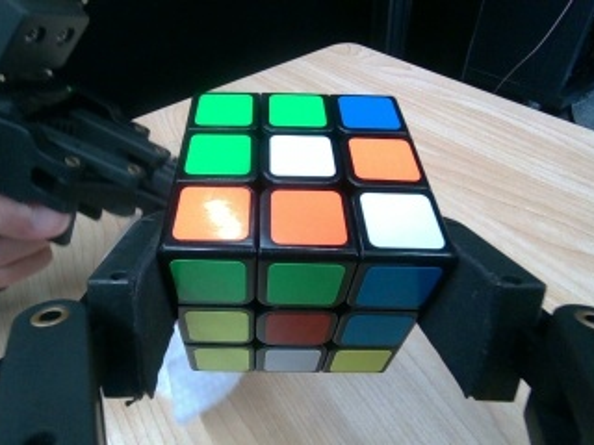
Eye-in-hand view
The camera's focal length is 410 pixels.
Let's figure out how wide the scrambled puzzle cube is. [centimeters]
That'd be about 4.9 centimeters.
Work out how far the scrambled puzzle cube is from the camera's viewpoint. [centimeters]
The camera is 6.8 centimeters from the scrambled puzzle cube.
